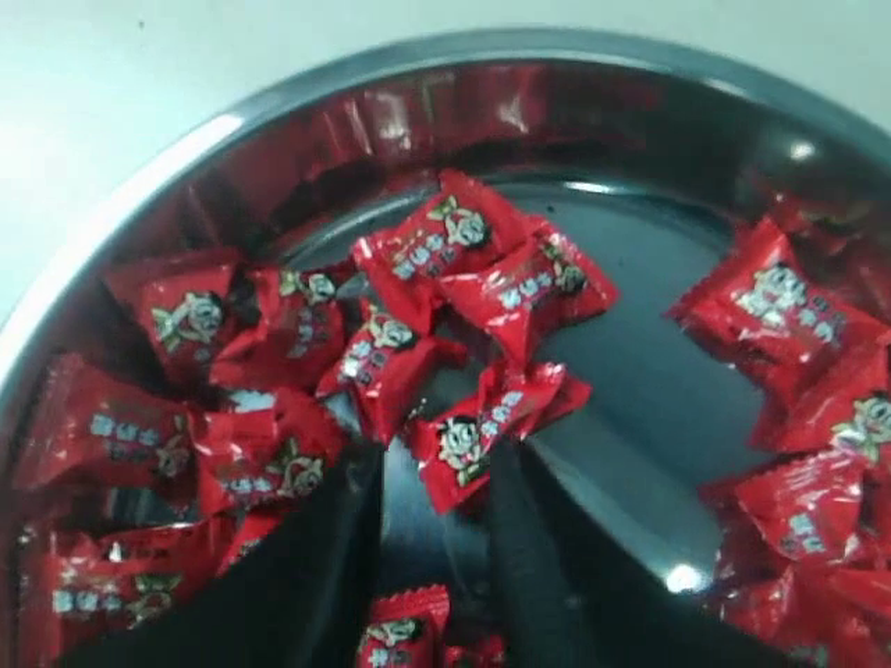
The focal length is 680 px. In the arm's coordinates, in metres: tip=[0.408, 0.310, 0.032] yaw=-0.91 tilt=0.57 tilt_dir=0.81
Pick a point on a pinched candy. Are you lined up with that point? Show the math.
Pinched candy: pixel (407, 622)
Going straight down, the gripper lands at: (450, 482)
Error right in the picture ≈ -0.008 m
Error up in the picture ≈ -0.028 m
Picture right, in the arm's axes = (cos(yaw), sin(yaw)) = (cos(-0.91), sin(-0.91)) = (0.614, -0.790)
Picture up, in the arm's axes = (-sin(yaw), cos(yaw)) = (0.790, 0.614)
Move = error right × picture right + error up × picture up = -0.008 × (0.614, -0.790) + (-0.028) × (0.790, 0.614) = (-0.027, -0.011) m
New position = tip + move = (0.408, 0.310) + (-0.027, -0.011) = (0.381, 0.299) m
Distance to move = √((-0.027)² + (-0.011)²) = 0.029 m
Lined up (within 0.02 m)? 0.029 ≥ 0.02, so no
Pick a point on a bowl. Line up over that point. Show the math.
Bowl: pixel (645, 145)
Going straight down, the gripper lands at: (450, 482)
Error right in the picture ≈ 0.047 m
Error up in the picture ≈ 0.080 m
Picture right, in the arm's axes = (cos(yaw), sin(yaw)) = (cos(-0.91), sin(-0.91)) = (0.614, -0.790)
Picture up, in the arm's axes = (-sin(yaw), cos(yaw)) = (0.790, 0.614)
Move = error right × picture right + error up × picture up = 0.047 × (0.614, -0.790) + 0.080 × (0.790, 0.614) = (0.092, 0.012) m
New position = tip + move = (0.408, 0.310) + (0.092, 0.012) = (0.500, 0.322) m
Distance to move = √(0.092² + 0.012²) = 0.093 m
Already lined up (within 0.02 m)? 0.093 ≥ 0.02, so no
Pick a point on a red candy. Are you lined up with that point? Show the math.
Red candy: pixel (468, 226)
Going straight down, the gripper lands at: (450, 482)
Error right in the picture ≈ 0.003 m
Error up in the picture ≈ 0.060 m
Picture right, in the arm's axes = (cos(yaw), sin(yaw)) = (cos(-0.91), sin(-0.91)) = (0.614, -0.790)
Picture up, in the arm's axes = (-sin(yaw), cos(yaw)) = (0.790, 0.614)
Move = error right × picture right + error up × picture up = 0.003 × (0.614, -0.790) + 0.060 × (0.790, 0.614) = (0.049, 0.034) m
New position = tip + move = (0.408, 0.310) + (0.049, 0.034) = (0.457, 0.344) m
Distance to move = √(0.049² + 0.034²) = 0.060 m
Lined up (within 0.02 m)? 0.060 ≥ 0.02, so no
